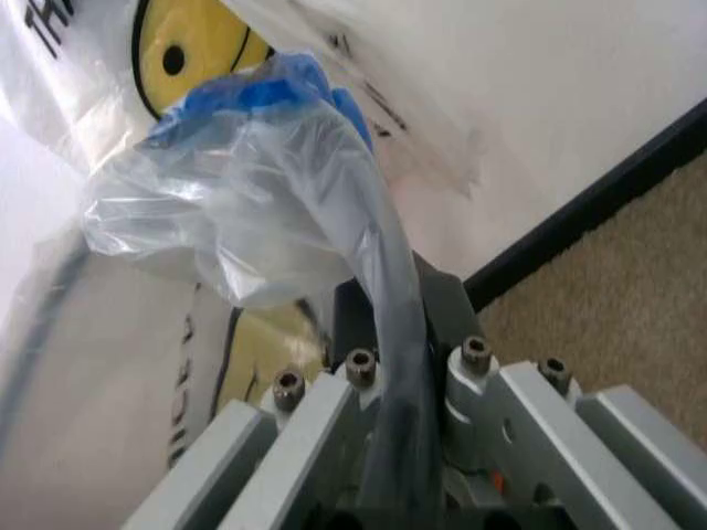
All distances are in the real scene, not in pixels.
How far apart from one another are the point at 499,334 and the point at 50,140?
50.5 centimetres

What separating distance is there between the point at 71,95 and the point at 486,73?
35.4 cm

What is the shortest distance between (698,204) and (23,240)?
2.434 ft

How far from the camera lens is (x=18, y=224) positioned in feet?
1.310

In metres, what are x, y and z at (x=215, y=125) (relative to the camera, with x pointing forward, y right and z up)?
(0.155, -0.058, 0.046)

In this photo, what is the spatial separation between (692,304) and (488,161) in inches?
8.63

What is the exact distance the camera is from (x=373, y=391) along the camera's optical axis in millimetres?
91

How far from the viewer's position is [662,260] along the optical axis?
373 millimetres

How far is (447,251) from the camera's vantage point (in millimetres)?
445

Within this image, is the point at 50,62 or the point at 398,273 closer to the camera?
the point at 398,273

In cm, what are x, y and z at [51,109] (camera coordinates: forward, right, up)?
(29.2, -24.6, 9.8)

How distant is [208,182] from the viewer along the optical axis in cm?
15.3

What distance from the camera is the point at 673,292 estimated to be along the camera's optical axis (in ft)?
1.173

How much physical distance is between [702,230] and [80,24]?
1.877 ft

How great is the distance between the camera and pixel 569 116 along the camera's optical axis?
356 millimetres

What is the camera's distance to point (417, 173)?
1.256ft

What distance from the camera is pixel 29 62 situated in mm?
274

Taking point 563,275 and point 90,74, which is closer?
point 90,74

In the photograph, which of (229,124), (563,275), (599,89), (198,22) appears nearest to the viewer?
(229,124)

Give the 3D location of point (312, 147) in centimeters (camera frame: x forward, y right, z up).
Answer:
(13.6, -1.4, 3.4)

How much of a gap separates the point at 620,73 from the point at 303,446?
41.0cm

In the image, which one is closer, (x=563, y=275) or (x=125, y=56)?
(x=125, y=56)

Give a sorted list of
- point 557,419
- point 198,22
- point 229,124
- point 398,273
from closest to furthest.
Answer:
point 557,419 < point 398,273 < point 229,124 < point 198,22
